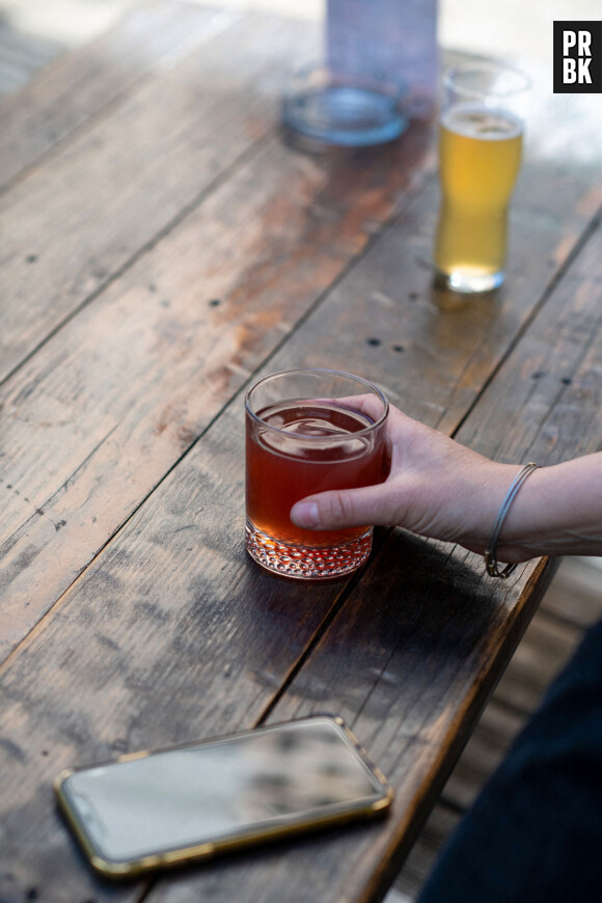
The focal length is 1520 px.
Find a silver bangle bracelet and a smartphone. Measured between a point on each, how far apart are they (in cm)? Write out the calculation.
Silver bangle bracelet: pixel (499, 524), depth ≈ 82.4 cm
Smartphone: pixel (219, 793), depth ≈ 70.5 cm
Offset across the image ≈ 18.8 cm
Depth offset = 82.4 − 70.5 = 11.9 cm
Straight-line distance = √(offset across the image² + depth offset²) = √(18.8² + 11.9²) = 22.2 cm
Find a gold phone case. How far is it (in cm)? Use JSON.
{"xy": [235, 837], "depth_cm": 69.0}
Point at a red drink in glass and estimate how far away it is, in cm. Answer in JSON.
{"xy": [310, 466], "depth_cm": 80.3}
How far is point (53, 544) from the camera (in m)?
0.85
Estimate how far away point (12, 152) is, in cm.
127.6
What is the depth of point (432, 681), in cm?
78.2
